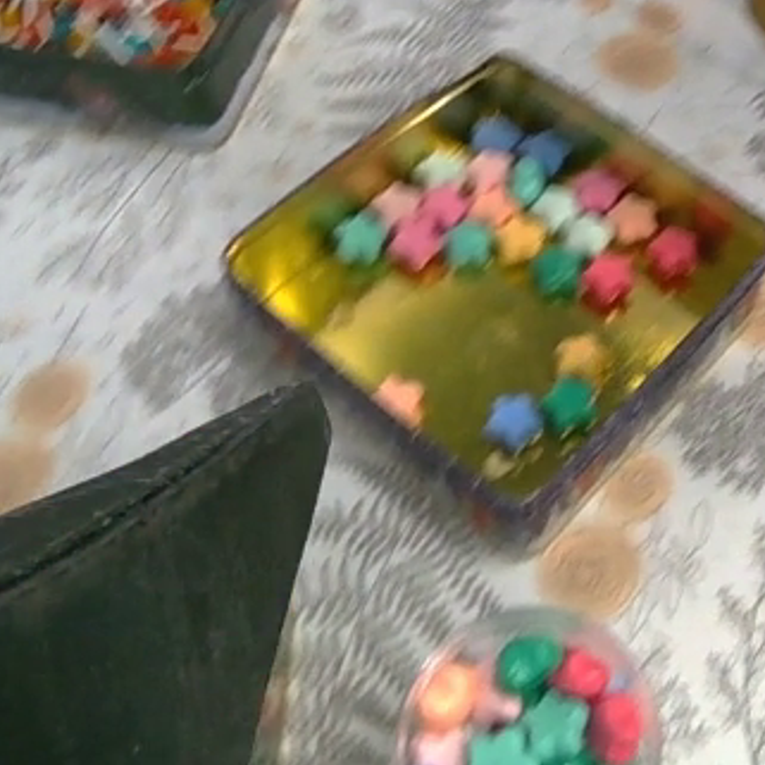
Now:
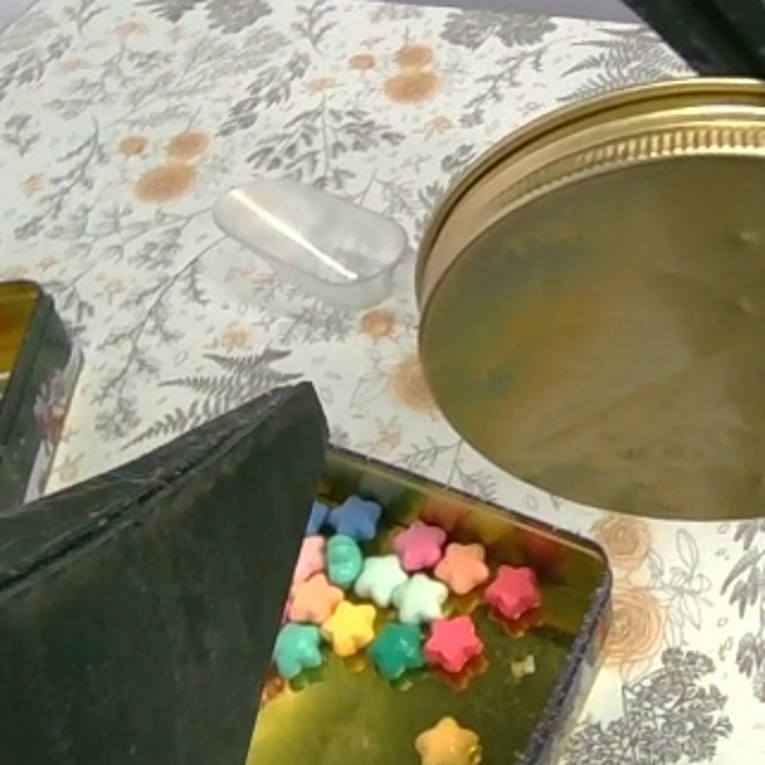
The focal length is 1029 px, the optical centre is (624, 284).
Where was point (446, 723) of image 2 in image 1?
[589, 337]
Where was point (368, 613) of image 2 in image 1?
[538, 232]
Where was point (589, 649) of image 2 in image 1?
[728, 321]
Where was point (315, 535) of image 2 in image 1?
[502, 154]
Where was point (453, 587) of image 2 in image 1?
[620, 234]
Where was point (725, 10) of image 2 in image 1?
moved
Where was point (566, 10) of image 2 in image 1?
out of view
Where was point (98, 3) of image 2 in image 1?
out of view
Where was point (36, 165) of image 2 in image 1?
out of view
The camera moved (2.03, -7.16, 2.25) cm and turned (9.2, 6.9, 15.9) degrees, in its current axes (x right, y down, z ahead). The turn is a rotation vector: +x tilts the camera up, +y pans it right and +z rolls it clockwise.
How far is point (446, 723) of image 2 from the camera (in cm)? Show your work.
In image 1: (589, 337)
Lens distortion: small
Corrected for the turn = (589, 337) rotated by (-9.2, -6.9, -15.9) degrees = (503, 530)
Disparity in y = 530 − 723 = -193 px
Pixels from centre = 530 − 284 = 246 px
Depth = (focal length × move down − pixels from centre × move ahead) / disparity = (1029 × (-7.16) − 246 × 2.25) / (-193) = (-7367.64 − 553.5) / (-193) = -7921.14 / (-193) = 41.0 cm
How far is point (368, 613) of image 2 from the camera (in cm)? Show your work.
In image 1: (538, 232)
Lens distortion: small
Corrected for the turn = (538, 232) rotated by (-9.2, -6.9, -15.9) degrees = (424, 440)
Disparity in y = 440 − 613 = -173 px
Pixels from centre = 440 − 284 = 156 px
Depth = (focal length × move down − pixels from centre × move ahead) / disparity = (1029 × (-7.16) − 156 × 2.25) / (-173) = (-7367.64 − 351) / (-173) = -7718.64 / (-173) = 44.6 cm
